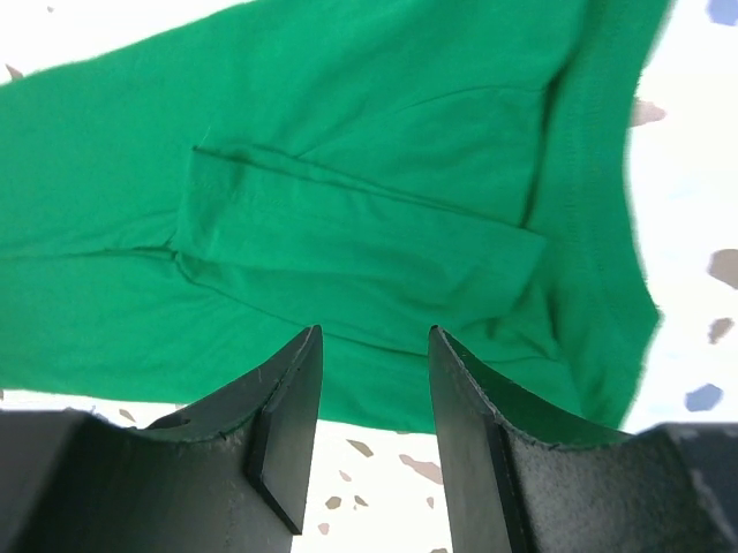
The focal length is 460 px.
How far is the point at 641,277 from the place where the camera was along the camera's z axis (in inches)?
7.45

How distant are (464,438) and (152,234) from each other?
0.244 metres

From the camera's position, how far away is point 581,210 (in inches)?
7.46

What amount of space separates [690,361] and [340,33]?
0.693 ft

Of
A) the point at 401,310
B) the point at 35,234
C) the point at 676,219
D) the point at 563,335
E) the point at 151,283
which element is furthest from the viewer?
the point at 35,234

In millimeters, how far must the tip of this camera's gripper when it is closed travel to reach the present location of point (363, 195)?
93

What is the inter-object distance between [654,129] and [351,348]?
0.169 meters

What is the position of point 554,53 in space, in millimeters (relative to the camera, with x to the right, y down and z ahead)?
(70, -92, 179)

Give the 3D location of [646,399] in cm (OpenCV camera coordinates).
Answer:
(12.0, 5.2, 20.1)

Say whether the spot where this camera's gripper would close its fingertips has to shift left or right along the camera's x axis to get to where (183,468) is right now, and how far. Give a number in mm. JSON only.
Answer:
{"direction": "left", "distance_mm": 19}

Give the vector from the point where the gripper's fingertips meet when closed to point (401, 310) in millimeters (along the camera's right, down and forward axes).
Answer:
(13, -5, 78)

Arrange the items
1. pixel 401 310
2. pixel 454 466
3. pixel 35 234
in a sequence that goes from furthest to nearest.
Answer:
pixel 35 234
pixel 401 310
pixel 454 466

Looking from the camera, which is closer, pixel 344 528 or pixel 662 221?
pixel 662 221

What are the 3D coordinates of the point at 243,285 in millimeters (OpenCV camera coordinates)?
(-76, 1, 257)

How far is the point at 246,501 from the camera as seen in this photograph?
6.5cm

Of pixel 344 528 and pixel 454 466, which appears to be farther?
pixel 344 528

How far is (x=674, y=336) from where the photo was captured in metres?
0.192

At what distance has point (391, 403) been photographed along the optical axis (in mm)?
244

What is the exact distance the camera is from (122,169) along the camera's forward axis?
26.7 centimetres

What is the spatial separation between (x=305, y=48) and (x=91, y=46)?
0.451 feet

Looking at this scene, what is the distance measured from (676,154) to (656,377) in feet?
0.310

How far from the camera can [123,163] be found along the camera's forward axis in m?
0.266

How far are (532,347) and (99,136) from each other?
27.1 cm

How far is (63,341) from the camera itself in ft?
1.062

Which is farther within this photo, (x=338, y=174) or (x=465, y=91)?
(x=338, y=174)

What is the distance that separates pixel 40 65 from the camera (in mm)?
272

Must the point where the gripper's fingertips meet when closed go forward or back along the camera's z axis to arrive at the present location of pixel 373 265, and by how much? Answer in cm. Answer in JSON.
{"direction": "forward", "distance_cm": 7.7}
